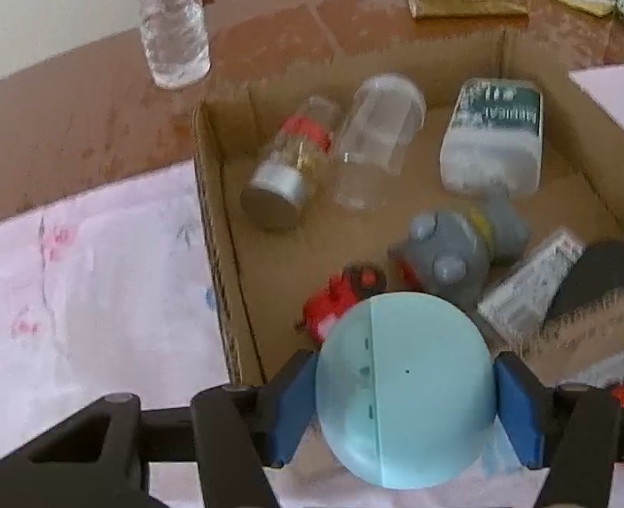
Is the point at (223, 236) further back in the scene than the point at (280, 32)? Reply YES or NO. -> NO.
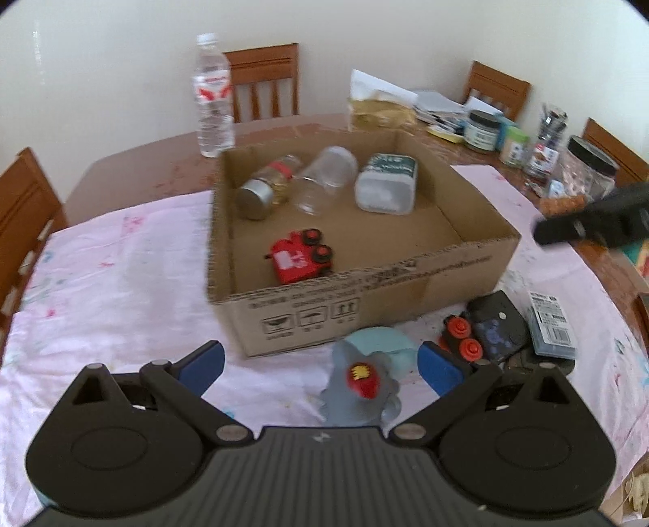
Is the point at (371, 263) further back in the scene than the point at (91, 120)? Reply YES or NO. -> NO.
